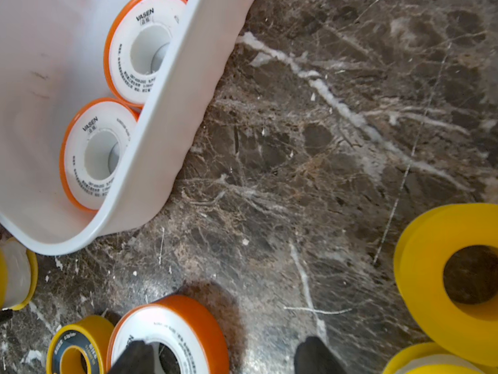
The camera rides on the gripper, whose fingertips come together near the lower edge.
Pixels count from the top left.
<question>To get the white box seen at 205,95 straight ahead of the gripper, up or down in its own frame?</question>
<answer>In the gripper's frame, pointing straight at the white box seen at 205,95 requires the gripper to move up.</answer>
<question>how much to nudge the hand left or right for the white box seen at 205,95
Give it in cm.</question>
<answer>Roughly 1.3 cm left for the white box seen at 205,95.</answer>
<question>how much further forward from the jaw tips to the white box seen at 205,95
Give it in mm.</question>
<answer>I'd say 126 mm.</answer>
